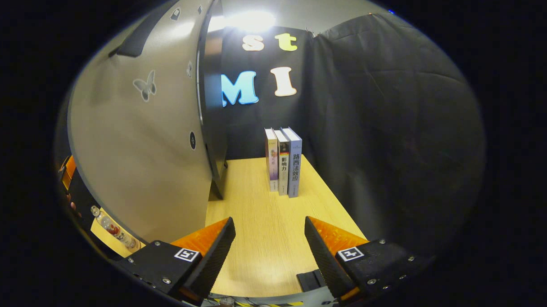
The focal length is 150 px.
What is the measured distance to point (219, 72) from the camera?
583mm

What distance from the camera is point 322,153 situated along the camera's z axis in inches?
40.00

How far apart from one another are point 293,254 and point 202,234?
34.9 centimetres

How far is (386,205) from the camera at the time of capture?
1.939ft

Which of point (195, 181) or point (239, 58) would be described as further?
point (239, 58)

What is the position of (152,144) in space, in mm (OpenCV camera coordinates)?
(-153, -15, 136)

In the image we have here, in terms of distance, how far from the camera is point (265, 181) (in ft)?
2.060

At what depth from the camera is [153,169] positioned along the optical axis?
13.3cm

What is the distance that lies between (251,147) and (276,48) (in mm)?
1027

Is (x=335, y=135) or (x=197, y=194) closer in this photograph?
(x=197, y=194)

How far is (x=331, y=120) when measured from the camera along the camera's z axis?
0.927m

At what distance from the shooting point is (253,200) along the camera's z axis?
1.732 ft

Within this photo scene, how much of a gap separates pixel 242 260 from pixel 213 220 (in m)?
0.199

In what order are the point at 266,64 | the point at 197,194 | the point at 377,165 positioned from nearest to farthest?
the point at 197,194 → the point at 377,165 → the point at 266,64

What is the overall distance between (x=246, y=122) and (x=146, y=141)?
34.91 inches

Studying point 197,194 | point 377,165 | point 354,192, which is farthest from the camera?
point 354,192

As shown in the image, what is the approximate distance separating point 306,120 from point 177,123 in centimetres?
102.7

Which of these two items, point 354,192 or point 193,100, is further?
point 354,192

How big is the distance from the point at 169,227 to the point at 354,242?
0.710 ft

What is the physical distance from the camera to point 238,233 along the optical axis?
1.267 feet

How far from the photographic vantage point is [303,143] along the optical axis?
1146 millimetres

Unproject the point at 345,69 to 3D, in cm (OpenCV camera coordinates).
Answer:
(50.0, -65.9, 74.8)

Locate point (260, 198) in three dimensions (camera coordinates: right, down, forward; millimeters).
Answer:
(-50, 201, 535)
